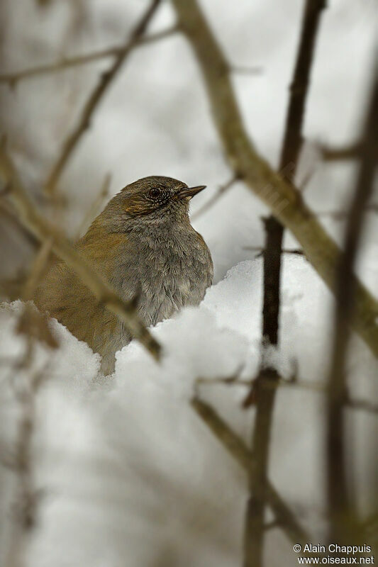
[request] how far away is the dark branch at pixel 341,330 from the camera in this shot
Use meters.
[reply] The distance from the camera to the dark branch at pixel 341,330 is 0.26 m.
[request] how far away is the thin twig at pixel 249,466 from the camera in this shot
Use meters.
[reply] The distance from the camera to the thin twig at pixel 249,466 is 0.30 m.
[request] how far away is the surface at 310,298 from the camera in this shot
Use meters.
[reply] The distance from the camera to the surface at 310,298 is 0.35 m.
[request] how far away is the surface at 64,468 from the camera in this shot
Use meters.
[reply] The distance from the camera to the surface at 64,468 is 0.32 m.
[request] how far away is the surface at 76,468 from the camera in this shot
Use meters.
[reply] The distance from the camera to the surface at 76,468 is 0.32 m.
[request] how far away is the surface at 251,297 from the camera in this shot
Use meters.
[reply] The distance from the camera to the surface at 251,297 is 0.37 m.
